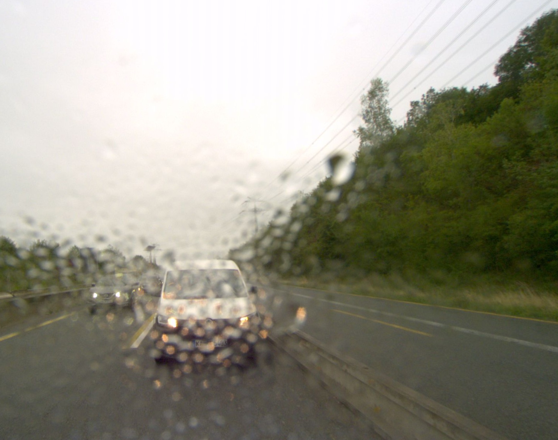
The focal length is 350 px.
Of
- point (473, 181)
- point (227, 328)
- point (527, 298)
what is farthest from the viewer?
point (473, 181)

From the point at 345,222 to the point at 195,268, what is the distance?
35.4 meters

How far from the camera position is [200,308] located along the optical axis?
221 inches

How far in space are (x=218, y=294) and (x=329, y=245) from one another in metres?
26.8

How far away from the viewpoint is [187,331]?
16.6ft

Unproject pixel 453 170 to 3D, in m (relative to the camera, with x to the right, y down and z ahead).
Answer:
(9.51, -2.55, 24.22)

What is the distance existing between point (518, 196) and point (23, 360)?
19925 millimetres

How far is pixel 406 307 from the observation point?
48.7ft

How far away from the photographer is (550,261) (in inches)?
640

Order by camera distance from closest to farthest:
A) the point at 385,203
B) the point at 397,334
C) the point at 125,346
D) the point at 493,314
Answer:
the point at 125,346 → the point at 397,334 → the point at 493,314 → the point at 385,203

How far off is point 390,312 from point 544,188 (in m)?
6.90

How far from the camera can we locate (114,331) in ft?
30.1

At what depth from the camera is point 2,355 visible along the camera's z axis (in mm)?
6150

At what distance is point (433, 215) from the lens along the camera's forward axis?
25.1 m

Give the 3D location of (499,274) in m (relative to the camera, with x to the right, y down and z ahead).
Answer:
(9.01, 2.52, 17.67)

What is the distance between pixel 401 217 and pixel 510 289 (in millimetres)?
12768

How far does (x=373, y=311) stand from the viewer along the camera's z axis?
13733 millimetres

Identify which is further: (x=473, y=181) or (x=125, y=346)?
(x=473, y=181)

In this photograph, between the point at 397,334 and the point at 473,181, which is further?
the point at 473,181

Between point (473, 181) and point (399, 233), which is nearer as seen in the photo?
point (473, 181)

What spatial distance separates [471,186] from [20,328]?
24228 millimetres

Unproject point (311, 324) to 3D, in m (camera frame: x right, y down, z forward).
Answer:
(0.88, 3.11, 10.65)

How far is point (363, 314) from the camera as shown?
42.2 feet
